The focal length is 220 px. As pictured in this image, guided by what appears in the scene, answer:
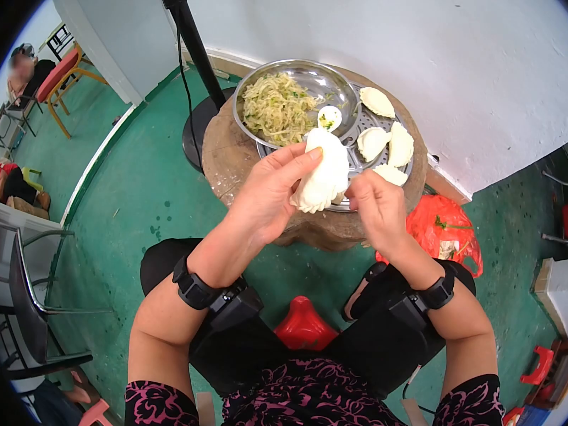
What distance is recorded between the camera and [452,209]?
62.6cm

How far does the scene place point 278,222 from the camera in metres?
0.22

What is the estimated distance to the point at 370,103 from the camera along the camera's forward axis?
37.5cm

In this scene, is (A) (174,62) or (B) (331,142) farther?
(A) (174,62)

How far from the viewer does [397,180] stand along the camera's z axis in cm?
34.0

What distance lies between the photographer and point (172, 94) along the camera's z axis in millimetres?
875

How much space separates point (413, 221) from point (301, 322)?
1.606 feet

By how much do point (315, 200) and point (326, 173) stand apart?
3.0 centimetres

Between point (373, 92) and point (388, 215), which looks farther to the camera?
point (373, 92)

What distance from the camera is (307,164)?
19.6 cm

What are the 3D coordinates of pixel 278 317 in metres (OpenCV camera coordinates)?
(-0.023, 0.344, 0.660)

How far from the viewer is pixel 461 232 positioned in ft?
1.94

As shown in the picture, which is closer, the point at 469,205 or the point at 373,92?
the point at 373,92

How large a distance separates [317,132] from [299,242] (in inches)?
20.83

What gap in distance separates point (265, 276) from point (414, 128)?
1.939 feet

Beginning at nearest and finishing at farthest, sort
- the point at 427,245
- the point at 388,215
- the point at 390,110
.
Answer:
1. the point at 388,215
2. the point at 390,110
3. the point at 427,245

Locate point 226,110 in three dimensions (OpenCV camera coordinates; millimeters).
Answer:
(-118, -203, 393)

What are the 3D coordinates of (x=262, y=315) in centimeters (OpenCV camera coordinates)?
(-7.4, 33.9, 66.9)

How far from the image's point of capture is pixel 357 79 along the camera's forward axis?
426 mm

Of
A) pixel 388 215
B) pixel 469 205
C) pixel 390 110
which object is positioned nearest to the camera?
pixel 388 215

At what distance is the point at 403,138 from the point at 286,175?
0.985 ft

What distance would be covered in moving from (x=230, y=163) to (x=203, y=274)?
218mm

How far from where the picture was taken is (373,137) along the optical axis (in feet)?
1.14
